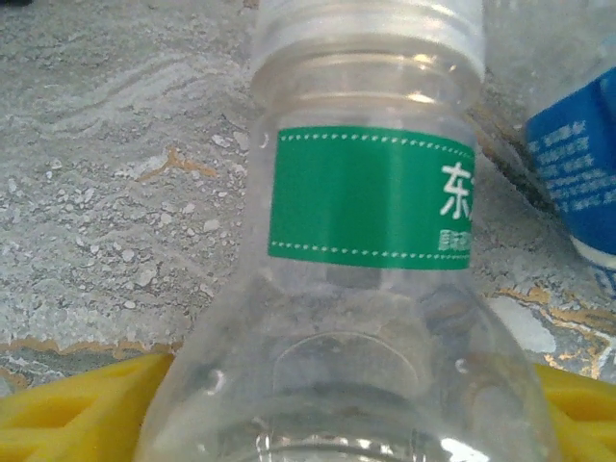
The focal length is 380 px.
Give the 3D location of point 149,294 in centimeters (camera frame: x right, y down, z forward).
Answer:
(-4.4, 1.7, 10.2)

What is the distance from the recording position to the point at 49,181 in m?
0.103

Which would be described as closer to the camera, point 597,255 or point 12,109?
point 597,255

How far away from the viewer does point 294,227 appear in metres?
0.056

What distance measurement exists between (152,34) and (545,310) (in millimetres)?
127

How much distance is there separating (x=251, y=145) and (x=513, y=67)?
71mm

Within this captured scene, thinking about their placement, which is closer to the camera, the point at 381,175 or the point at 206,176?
the point at 381,175

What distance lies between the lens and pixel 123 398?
0.225ft

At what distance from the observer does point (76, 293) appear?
0.103m

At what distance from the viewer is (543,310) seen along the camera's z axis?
97 millimetres

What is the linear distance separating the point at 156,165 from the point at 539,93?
0.102m

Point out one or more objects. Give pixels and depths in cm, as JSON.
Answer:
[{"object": "green label", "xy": [361, 200], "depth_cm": 5.1}]

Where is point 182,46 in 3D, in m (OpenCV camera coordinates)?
(-0.035, -0.050, 0.101)

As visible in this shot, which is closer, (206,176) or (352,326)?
(352,326)

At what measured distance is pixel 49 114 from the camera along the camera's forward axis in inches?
4.04

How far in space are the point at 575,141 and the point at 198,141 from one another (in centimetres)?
8.4

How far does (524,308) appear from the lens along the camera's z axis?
0.097 metres

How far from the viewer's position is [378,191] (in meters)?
0.050
